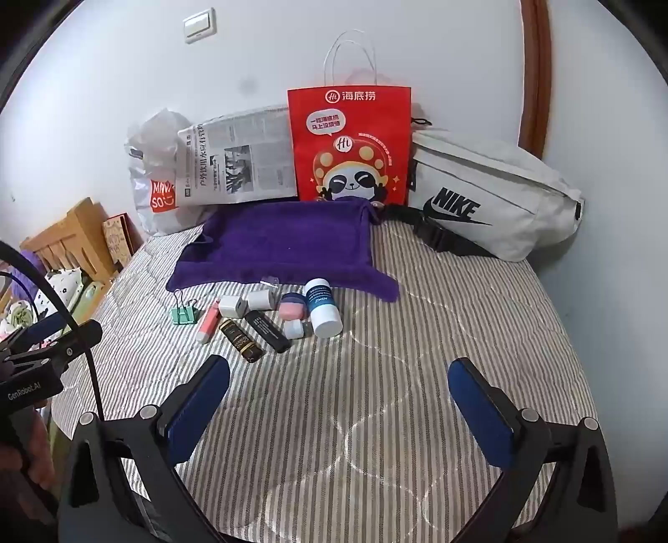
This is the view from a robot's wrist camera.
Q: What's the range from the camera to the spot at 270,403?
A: From the lens, the spot at 270,403 is about 255 mm away.
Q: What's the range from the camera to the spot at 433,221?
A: From the lens, the spot at 433,221 is about 435 mm away.
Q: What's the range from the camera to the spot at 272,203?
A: From the lens, the spot at 272,203 is about 523 mm away.
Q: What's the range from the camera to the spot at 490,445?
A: From the lens, the spot at 490,445 is about 63 mm away.
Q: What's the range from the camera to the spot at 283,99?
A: From the lens, the spot at 283,99 is about 457 mm away.
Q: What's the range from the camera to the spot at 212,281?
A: From the lens, the spot at 212,281 is about 404 mm away.
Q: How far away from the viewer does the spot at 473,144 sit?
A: The distance from the camera to the spot at 473,144 is 358 mm.
